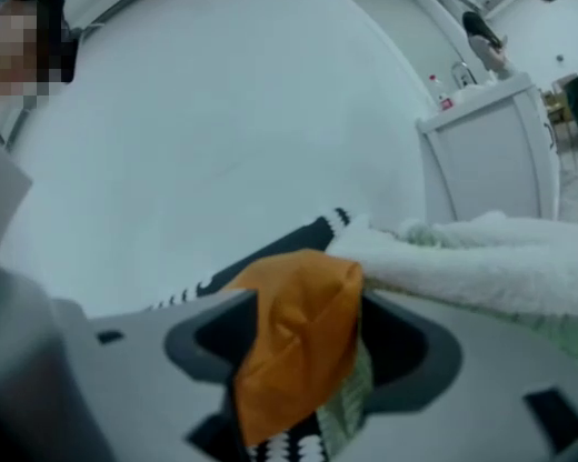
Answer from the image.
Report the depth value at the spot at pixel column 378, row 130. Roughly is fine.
Approximately 539 mm.
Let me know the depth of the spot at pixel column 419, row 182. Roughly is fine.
Depth: 569 mm.
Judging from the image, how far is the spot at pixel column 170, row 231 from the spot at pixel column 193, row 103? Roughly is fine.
Around 496 mm.
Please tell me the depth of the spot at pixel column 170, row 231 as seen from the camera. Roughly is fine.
That's 557 mm.
